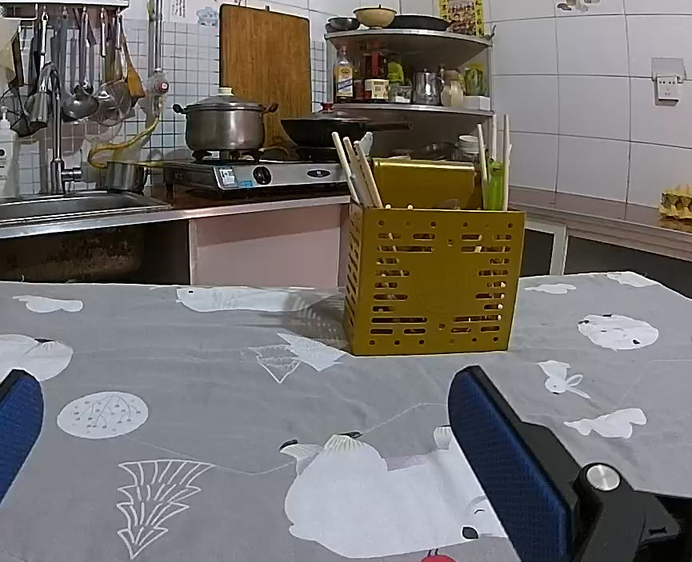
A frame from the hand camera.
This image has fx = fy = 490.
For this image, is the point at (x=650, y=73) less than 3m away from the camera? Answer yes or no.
Yes.

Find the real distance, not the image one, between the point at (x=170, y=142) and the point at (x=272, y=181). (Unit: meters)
roughly 0.53m

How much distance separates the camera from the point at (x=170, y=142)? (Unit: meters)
The point at (x=170, y=142) sits about 1.61m away.

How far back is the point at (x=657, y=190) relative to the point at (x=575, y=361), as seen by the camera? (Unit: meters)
1.20m farther.

